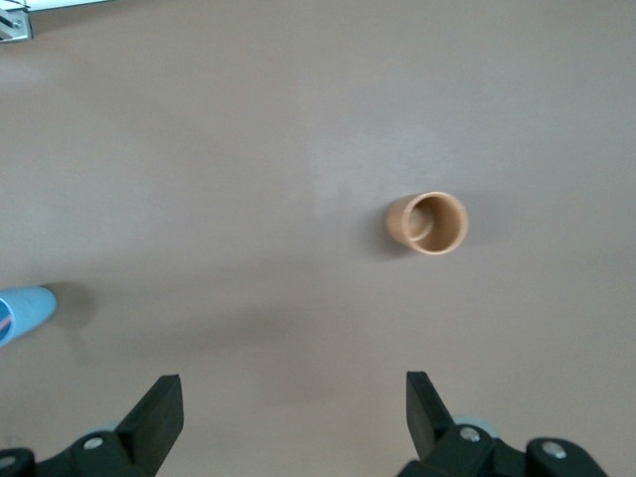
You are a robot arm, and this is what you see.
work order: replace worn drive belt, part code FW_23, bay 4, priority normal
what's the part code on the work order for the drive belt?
the part code is FW_23.
What is the Euclidean distance between the spot at pixel 604,35 and the blue cup at 23,313? Use a full sentence.
From the spot at pixel 604,35 to the blue cup at 23,313 it is 38.0 inches.
Could you estimate how far the spot at pixel 417,225 is from the camera? Use a full sentence.
The spot at pixel 417,225 appears at a camera distance of 23.9 inches.
How far is the blue cup at 23,313 from where the picture was taken? Use a full sentence.
The distance from the camera to the blue cup at 23,313 is 22.0 inches.
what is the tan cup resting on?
the tan cup is on a plain greyish surface.
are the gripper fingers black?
yes, they're black
Give me the depth of the spot at pixel 477,216. Use a full sentence.
Along the camera's viewing axis, the spot at pixel 477,216 is 24.1 inches out.
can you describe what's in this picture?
a tan cup and a blue cup sit on a plain greyish surface, with two black gripper fingers poking in from the bottom edge.
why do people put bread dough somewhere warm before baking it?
the warmth helps the yeast work so the dough rises.
